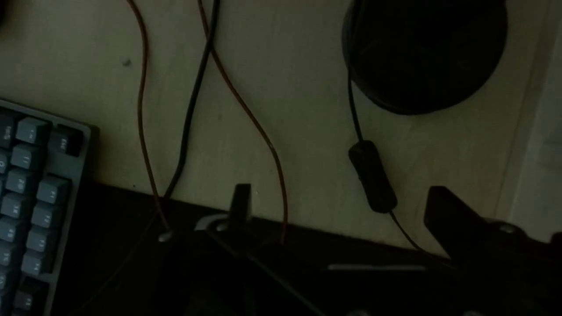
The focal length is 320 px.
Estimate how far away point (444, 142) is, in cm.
26.5
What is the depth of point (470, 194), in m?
0.27
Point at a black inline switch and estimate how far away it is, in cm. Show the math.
Location: (363, 152)
Edges: (358, 142), (387, 212)
Apparent size = sqrt((387 - 358)**2 + (212 - 142)**2) = 76 px
Actual size ~ 6.0 cm
Distance = focal length * actual size / apparent size = 320 * 6.0 / 76 = 25.3 cm
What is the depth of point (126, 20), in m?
0.25
